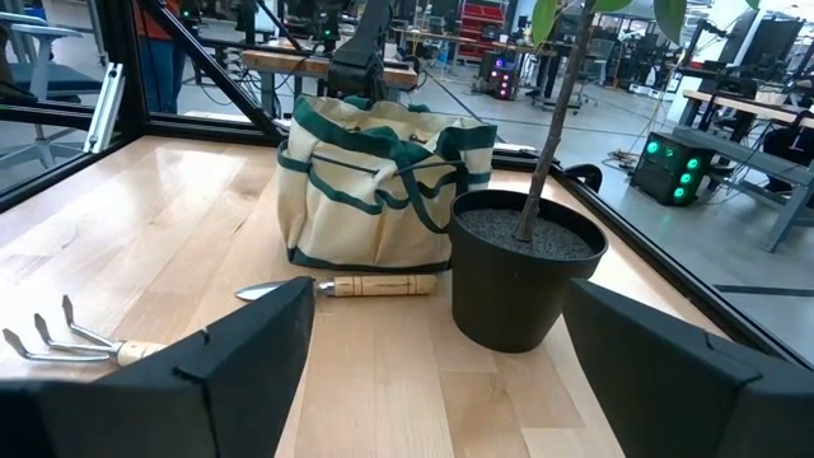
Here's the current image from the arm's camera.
Straight-line range from the fingertips to the black pot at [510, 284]: 7.4 inches.
Relative to the end effector, the bag at [379, 160] falls on the left.
The gripper's remaining advance to be level with the bag at [379, 160] is 9.3 inches.
